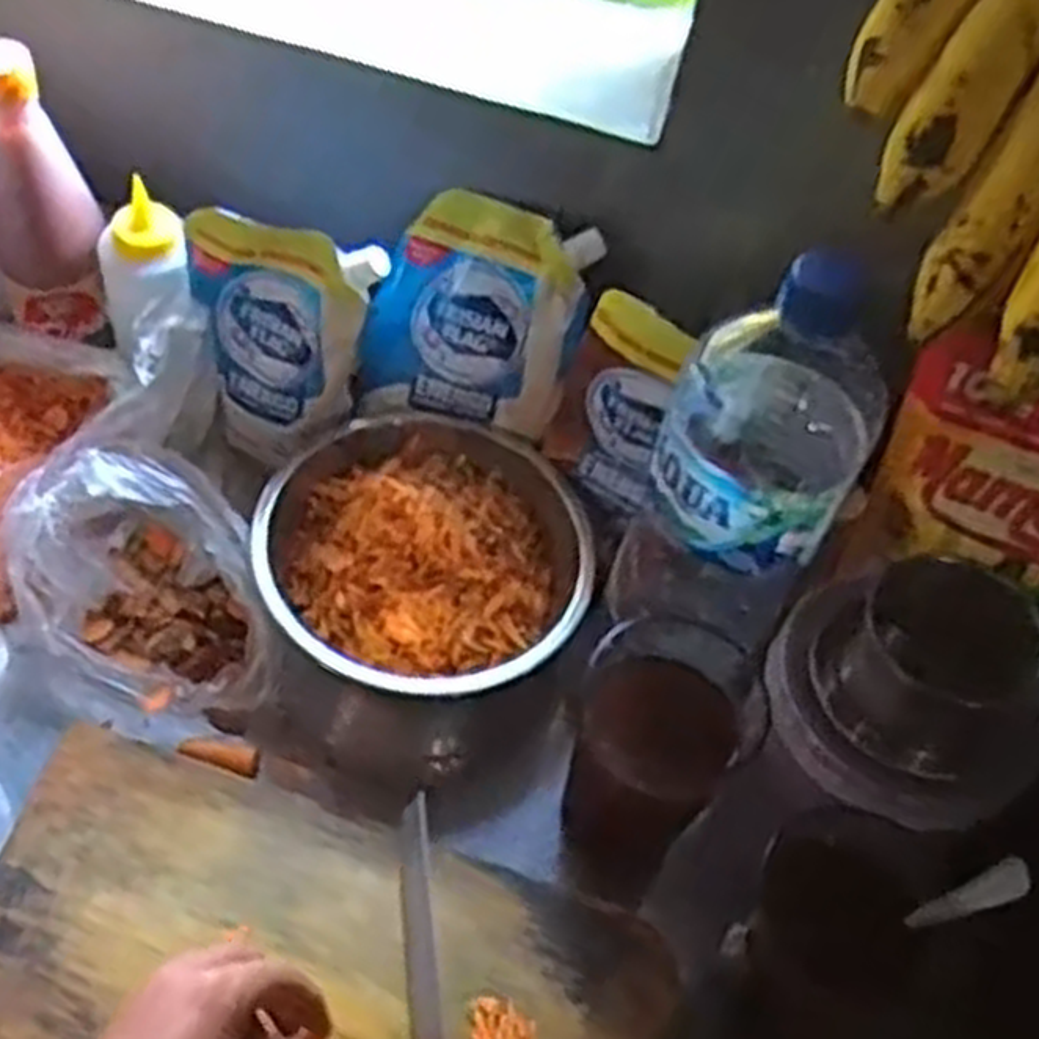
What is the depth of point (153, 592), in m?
0.647
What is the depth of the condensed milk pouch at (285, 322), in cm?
72.4
